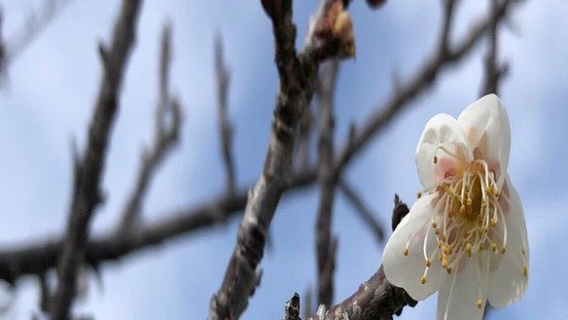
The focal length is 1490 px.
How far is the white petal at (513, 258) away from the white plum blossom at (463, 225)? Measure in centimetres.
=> 0.8 centimetres
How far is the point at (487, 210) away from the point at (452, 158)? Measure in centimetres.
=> 0.8 centimetres
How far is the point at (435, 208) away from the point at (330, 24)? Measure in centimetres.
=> 2.7 centimetres
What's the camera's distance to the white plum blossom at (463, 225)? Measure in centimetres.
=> 15.5 centimetres
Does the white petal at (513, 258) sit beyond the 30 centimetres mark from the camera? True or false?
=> false
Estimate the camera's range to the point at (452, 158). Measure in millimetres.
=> 158 millimetres
